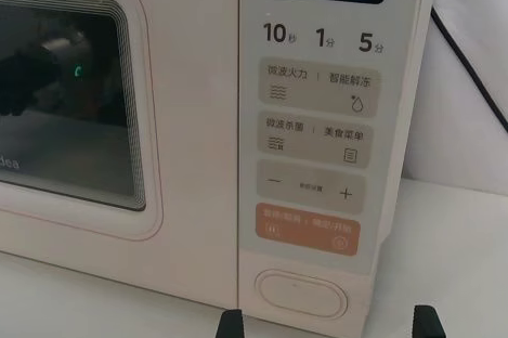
Operator: So how long's the orange-red key in centimetres? Tell me briefly.
Robot: About 5.8 centimeters, I think.
Operator: If I'm looking through this camera, how far away is the orange-red key in centimetres? Tell me briefly.
Robot: The orange-red key sits about 23.1 centimeters away.
Operator: distance camera the button
Use centimetres. Tell me briefly.
Robot: The depth is 25.1 centimeters.
